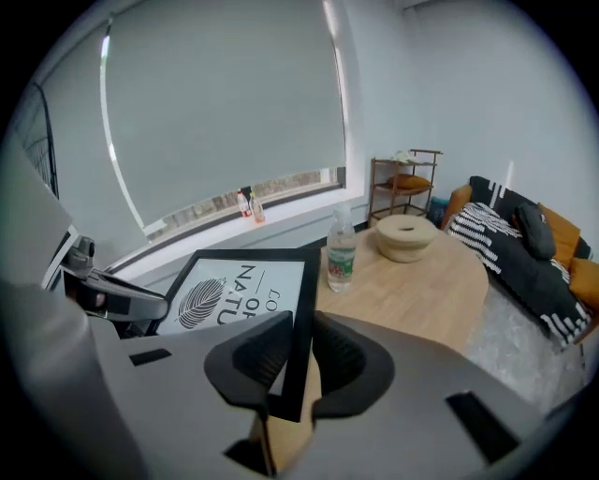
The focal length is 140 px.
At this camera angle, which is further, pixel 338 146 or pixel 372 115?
pixel 338 146

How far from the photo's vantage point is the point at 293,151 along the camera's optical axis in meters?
1.06

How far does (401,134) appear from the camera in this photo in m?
1.11

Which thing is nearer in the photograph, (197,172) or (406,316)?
(406,316)

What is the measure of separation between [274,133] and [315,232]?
0.89 m

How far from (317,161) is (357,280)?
3.789 feet

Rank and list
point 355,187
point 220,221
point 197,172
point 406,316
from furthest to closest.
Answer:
point 355,187, point 220,221, point 197,172, point 406,316

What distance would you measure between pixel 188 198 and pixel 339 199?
123.1 cm

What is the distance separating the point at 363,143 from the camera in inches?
40.00

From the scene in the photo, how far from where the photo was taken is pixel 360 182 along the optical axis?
3.995 ft

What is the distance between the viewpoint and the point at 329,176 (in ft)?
4.57

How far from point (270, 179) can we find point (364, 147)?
0.85 meters

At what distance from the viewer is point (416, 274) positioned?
336mm

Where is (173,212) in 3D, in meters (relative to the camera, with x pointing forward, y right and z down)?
(0.867, -0.983, -0.216)

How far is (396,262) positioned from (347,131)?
1.28 meters

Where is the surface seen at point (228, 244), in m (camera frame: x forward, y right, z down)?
(0.930, -0.506, 0.027)

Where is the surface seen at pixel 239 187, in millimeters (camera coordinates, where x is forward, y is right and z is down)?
(1019, -483, -408)

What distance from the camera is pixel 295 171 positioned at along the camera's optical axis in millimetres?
1158

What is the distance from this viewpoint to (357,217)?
4.572 ft

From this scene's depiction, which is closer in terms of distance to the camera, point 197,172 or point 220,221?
point 197,172

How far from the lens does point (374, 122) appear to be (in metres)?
0.94

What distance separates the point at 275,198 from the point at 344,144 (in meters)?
0.85

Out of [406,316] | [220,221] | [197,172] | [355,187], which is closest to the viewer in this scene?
[406,316]
